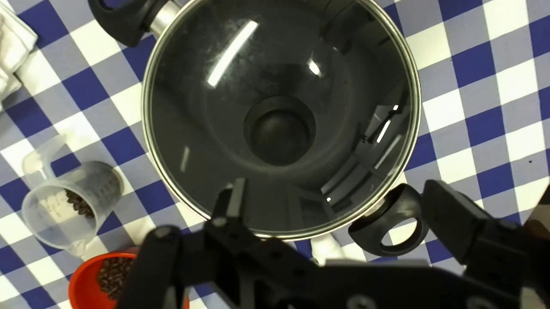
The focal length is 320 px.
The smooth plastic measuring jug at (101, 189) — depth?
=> The camera is 387 mm from the smooth plastic measuring jug at (101, 189).
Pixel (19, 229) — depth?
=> The camera is 468 mm from pixel (19, 229).
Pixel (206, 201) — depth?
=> The camera is 339 mm from pixel (206, 201).
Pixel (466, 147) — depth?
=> The camera is 406 mm from pixel (466, 147).
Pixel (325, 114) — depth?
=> The camera is 383 mm from pixel (325, 114).
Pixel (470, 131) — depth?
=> The camera is 399 mm from pixel (470, 131).
